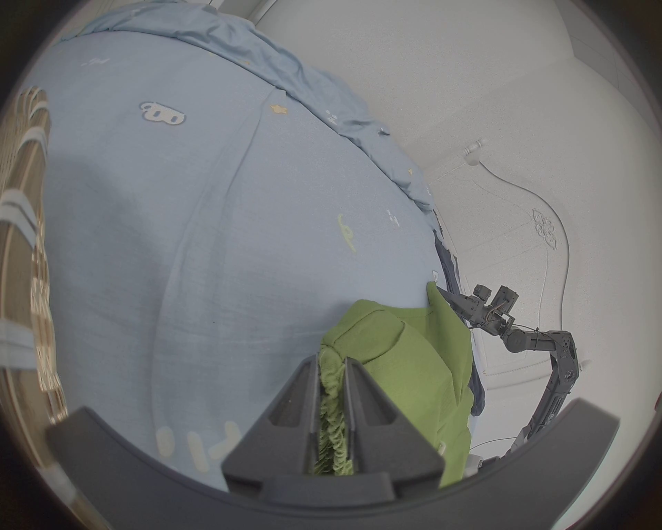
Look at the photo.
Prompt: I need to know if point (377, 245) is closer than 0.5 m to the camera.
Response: yes

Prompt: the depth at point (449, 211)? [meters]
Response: It's roughly 0.957 m from the lens.

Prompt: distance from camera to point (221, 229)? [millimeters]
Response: Depth: 109 mm.

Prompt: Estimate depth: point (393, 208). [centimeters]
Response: About 40.3 cm.

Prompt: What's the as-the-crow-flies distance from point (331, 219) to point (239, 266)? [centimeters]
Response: Roughly 12.4 cm in a straight line.

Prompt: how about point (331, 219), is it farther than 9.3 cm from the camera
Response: yes

